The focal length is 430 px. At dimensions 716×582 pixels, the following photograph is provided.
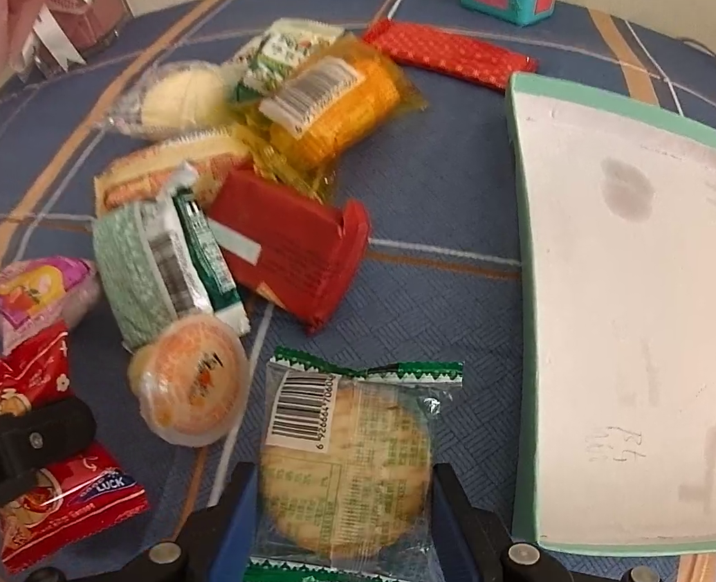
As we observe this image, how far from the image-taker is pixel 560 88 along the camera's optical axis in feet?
0.68

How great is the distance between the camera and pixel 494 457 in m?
0.14

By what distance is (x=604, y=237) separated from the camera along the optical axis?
181 mm

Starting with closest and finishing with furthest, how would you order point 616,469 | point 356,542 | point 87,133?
point 356,542
point 616,469
point 87,133

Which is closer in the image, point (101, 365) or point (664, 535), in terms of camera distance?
point (664, 535)

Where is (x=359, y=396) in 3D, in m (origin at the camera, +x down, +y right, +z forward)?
(0.030, 0.000, 0.119)

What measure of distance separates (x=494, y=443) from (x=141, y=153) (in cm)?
20.7

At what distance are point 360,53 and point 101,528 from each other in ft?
0.79

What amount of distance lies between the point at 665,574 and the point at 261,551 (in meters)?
0.15

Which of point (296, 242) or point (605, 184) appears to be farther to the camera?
point (605, 184)

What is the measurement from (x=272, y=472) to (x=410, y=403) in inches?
1.72

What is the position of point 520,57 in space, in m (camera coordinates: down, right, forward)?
(-0.170, 0.115, 0.255)

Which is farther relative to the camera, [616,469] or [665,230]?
[665,230]

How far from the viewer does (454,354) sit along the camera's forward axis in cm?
16.0

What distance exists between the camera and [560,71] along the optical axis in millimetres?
255

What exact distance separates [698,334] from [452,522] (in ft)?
0.52

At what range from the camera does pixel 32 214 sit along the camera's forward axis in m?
0.24

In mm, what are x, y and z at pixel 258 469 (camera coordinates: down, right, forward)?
(50, -28, 111)

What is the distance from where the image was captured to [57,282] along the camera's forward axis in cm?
15.4

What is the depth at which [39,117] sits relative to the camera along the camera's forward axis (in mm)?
335

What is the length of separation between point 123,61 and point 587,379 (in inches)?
19.10

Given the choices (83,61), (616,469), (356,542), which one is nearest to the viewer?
(356,542)

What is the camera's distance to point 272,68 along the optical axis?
0.21m
